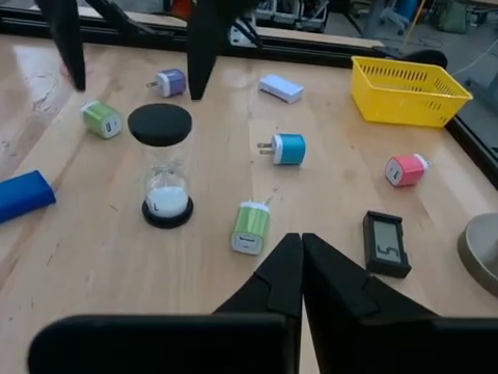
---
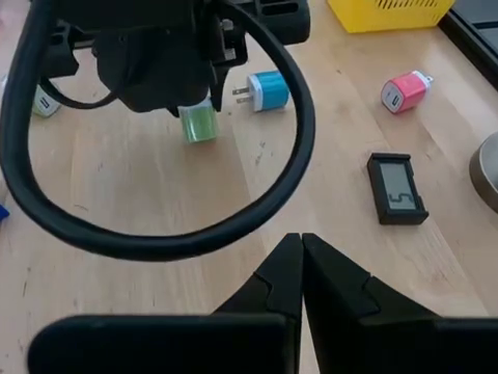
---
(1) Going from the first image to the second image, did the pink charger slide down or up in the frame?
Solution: up
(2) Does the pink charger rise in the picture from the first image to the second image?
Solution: yes
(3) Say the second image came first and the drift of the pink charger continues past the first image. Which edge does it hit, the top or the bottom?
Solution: the bottom
